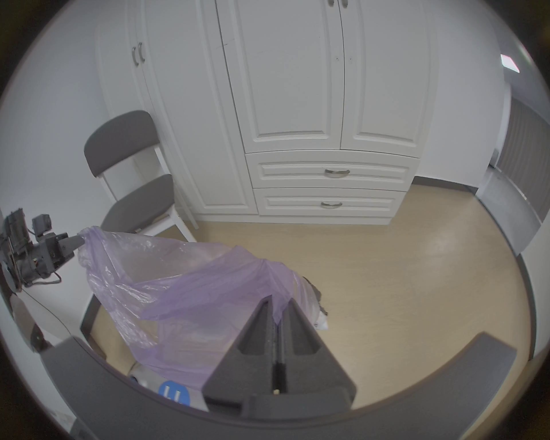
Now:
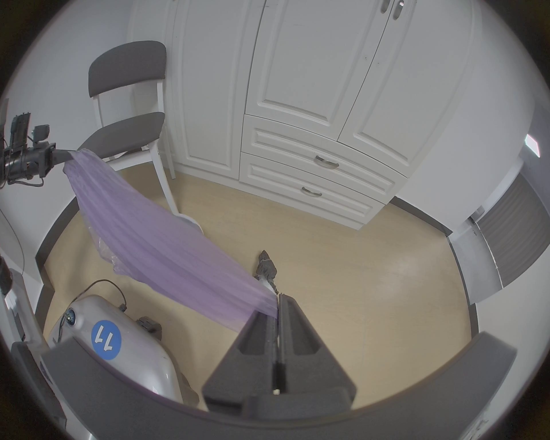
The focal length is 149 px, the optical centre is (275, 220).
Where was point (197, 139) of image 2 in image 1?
[208, 188]
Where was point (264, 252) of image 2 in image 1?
[302, 277]
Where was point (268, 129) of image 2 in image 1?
[271, 160]
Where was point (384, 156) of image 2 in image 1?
[389, 146]
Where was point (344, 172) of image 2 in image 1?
[356, 176]
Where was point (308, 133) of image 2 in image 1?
[310, 151]
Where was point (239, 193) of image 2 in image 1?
[262, 226]
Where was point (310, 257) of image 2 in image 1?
[350, 269]
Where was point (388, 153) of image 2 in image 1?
[392, 142]
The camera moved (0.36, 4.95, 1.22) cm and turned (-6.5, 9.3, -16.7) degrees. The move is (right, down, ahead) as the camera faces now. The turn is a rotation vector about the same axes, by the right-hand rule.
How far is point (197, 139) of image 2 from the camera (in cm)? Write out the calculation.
Same point in image 1: (208, 188)
Lens distortion: too large to triangulate
Depth by eye ≈ 67.0 cm
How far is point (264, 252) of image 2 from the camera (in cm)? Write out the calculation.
Same point in image 1: (302, 277)
Lens distortion: small
With the camera's turn undone = (302, 277) rotated by (6.5, -9.3, 16.7) degrees = (263, 260)
Parallax in y = 260 − 252 = 8 px, too small to triangulate
Depth by eye ≈ 58.6 cm
